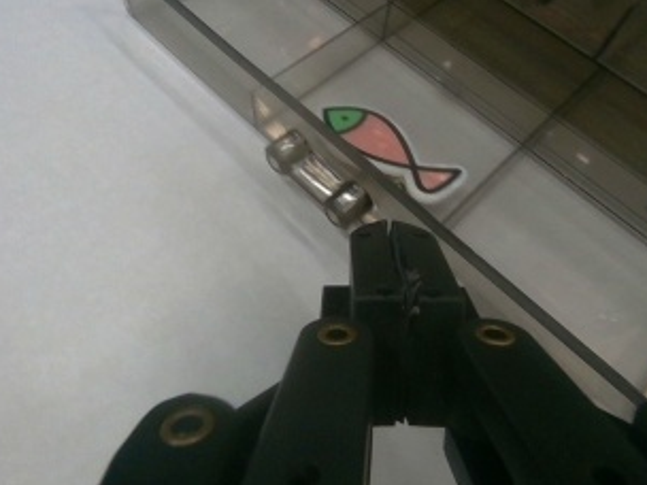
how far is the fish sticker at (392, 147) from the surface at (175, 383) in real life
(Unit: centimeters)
That's roughly 10 cm.

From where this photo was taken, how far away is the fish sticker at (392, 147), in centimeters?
It's about 16 cm away.

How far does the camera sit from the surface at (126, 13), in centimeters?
Around 18 cm.

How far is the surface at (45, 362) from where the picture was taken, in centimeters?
Looks like 12 cm.

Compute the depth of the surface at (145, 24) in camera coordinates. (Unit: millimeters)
Maybe 176 mm.

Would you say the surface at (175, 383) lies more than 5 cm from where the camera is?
Yes.

